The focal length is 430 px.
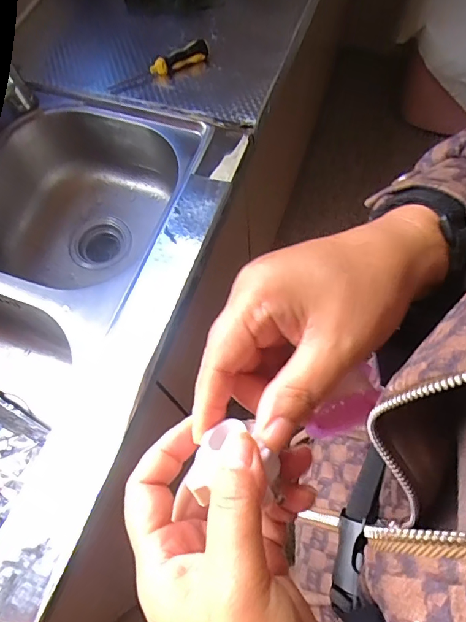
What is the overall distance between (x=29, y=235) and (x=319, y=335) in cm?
70.6

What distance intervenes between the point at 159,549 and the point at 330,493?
15.9 centimetres

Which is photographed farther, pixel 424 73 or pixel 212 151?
pixel 424 73

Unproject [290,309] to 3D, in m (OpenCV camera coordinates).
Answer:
(0.024, -0.001, 0.181)

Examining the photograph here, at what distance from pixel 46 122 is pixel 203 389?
683mm

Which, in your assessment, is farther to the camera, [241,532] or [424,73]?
[424,73]

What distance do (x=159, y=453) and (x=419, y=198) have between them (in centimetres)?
17.5

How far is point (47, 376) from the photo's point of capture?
0.69 m

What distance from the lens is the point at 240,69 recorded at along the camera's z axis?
69.7cm

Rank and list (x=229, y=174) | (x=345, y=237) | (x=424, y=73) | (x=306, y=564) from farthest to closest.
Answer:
(x=424, y=73), (x=229, y=174), (x=306, y=564), (x=345, y=237)

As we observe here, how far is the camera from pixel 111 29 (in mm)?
936

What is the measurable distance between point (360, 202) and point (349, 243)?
148.2cm

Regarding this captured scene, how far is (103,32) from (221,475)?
3.462ft

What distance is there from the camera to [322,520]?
0.29 meters

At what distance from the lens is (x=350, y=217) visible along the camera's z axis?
144.4 cm

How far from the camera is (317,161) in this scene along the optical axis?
1524 millimetres

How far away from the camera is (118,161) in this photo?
774mm

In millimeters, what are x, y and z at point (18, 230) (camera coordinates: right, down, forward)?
(-366, -136, 735)

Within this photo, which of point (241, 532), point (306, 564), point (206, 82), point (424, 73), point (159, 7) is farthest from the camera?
point (424, 73)

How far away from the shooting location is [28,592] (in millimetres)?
415

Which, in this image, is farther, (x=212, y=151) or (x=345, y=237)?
(x=212, y=151)

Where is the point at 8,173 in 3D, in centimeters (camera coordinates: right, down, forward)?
(-37.2, -22.7, 71.7)

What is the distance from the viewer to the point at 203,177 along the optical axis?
23.91 inches
